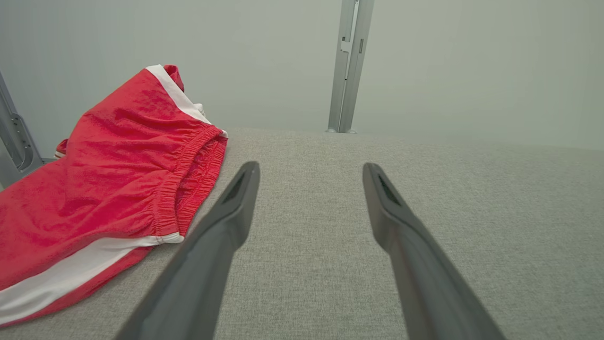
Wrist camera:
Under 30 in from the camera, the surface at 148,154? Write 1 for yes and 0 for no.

1

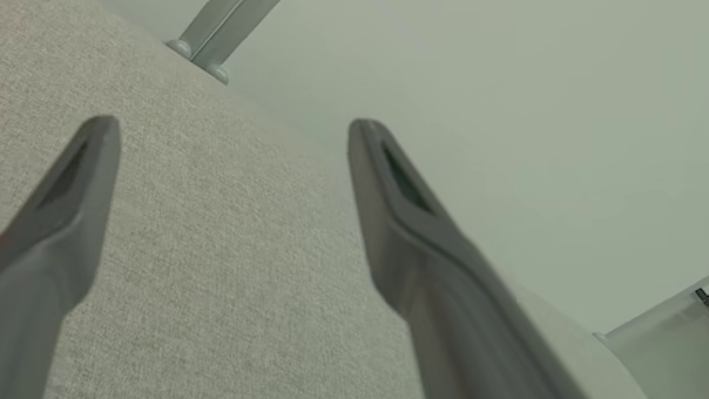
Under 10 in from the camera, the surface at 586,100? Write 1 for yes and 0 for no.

0

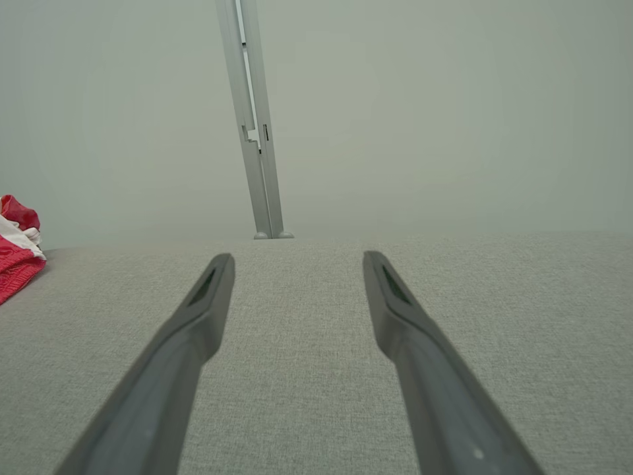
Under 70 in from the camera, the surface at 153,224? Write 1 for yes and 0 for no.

1

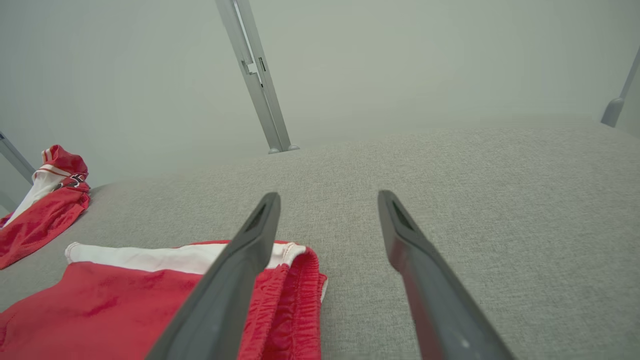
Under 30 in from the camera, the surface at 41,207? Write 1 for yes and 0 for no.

1

